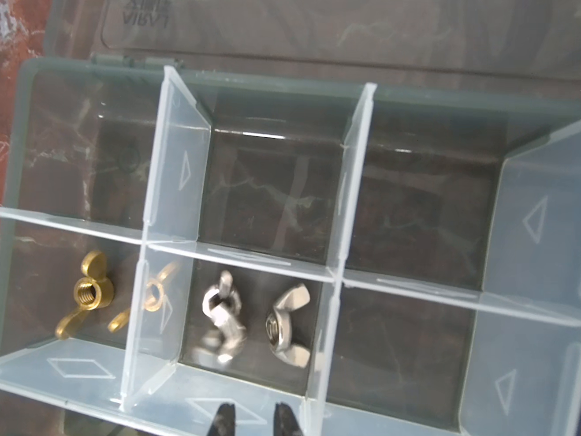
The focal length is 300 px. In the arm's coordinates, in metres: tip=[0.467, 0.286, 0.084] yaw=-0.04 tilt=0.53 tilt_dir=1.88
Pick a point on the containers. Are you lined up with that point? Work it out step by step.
Containers: pixel (250, 315)
Spot straight below the gripper: (271, 350)
Gap right in the image ≈ -0.012 m
Gap up in the image ≈ 0.018 m
Image right, in the arm's axes = (cos(yaw), sin(yaw)) = (cos(-0.04), sin(-0.04)) = (0.999, -0.040)
Image up, in the arm's axes = (-sin(yaw), cos(yaw)) = (0.040, 0.999)
Move = gap right * image right + gap up * image up = -0.012 * (0.999, -0.040) + 0.018 * (0.040, 0.999) = (-0.011, 0.018) m
New position = tip + move = (0.467, 0.286) + (-0.011, 0.018) = (0.456, 0.304) m
Length of the move = sqrt((-0.011)^2 + 0.018^2) = 0.021 m
Lined up (within 0.02 m)? 0.021 >= 0.02, so no
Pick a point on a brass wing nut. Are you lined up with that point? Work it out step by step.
Brass wing nut: pixel (87, 297)
Spot straight below the gripper: (271, 350)
Gap right in the image ≈ -0.105 m
Gap up in the image ≈ 0.026 m
Image right, in the arm's axes = (cos(yaw), sin(yaw)) = (cos(-0.04), sin(-0.04)) = (0.999, -0.040)
Image up, in the arm's axes = (-sin(yaw), cos(yaw)) = (0.040, 0.999)
Move = gap right * image right + gap up * image up = -0.105 * (0.999, -0.040) + 0.026 * (0.040, 0.999) = (-0.104, 0.030) m
New position = tip + move = (0.467, 0.286) + (-0.104, 0.030) = (0.363, 0.316) m
Length of the move = sqrt((-0.104)^2 + 0.030^2) = 0.108 m
Lined up (within 0.02 m)? 0.108 >= 0.02, so no
